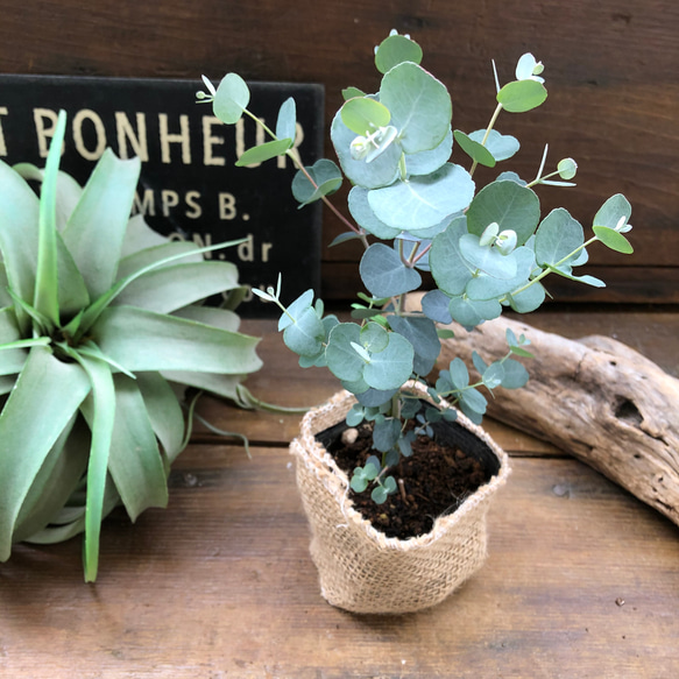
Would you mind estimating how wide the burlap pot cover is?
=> Around 11.2 centimeters.
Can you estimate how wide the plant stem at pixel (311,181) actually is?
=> Around 0.2 centimeters.
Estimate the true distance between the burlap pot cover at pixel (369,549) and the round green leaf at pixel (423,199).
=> Around 20.1 centimeters.
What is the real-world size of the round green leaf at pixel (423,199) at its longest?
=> Around 3.7 centimeters.
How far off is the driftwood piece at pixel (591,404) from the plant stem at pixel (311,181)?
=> Around 26.9 centimeters.
